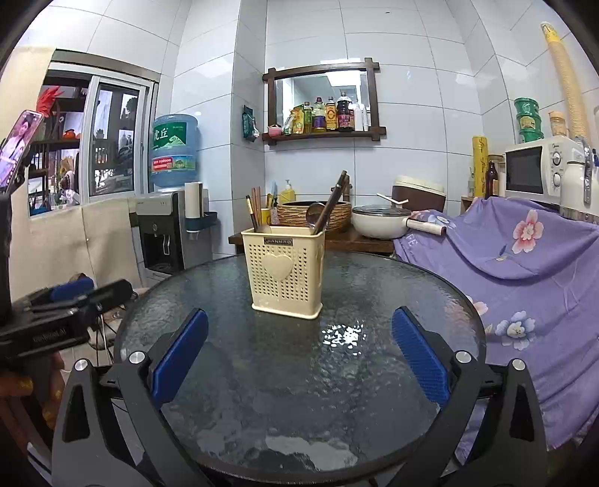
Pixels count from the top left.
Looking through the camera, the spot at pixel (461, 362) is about 6.1 cm away.
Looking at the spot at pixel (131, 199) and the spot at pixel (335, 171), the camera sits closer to the spot at pixel (131, 199).
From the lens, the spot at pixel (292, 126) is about 129.0 cm away.
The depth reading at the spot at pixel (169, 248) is 102.3 cm.
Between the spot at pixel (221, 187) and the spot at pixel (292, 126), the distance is 57.8 cm.
